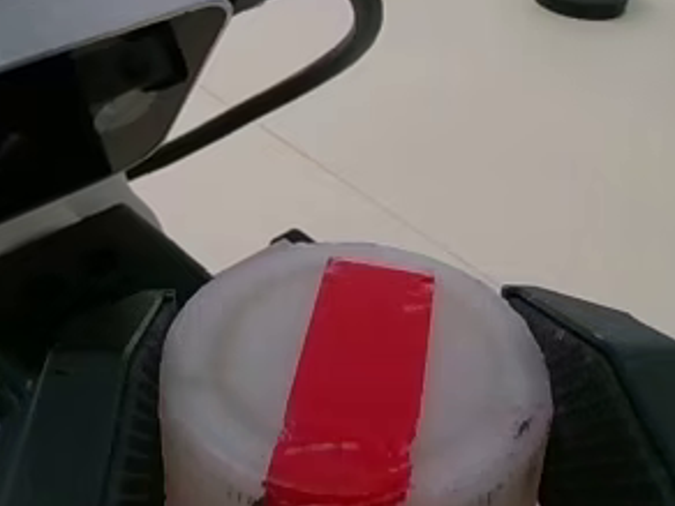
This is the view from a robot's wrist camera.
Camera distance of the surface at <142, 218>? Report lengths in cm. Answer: About 16 centimetres.
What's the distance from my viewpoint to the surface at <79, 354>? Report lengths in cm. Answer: About 8 centimetres.
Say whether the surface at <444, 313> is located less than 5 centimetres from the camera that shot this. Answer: No.
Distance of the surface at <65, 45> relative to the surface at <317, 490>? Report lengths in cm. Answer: About 5 centimetres.
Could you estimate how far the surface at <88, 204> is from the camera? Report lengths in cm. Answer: About 15 centimetres.
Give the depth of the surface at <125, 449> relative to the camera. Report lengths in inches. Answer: About 3 inches.
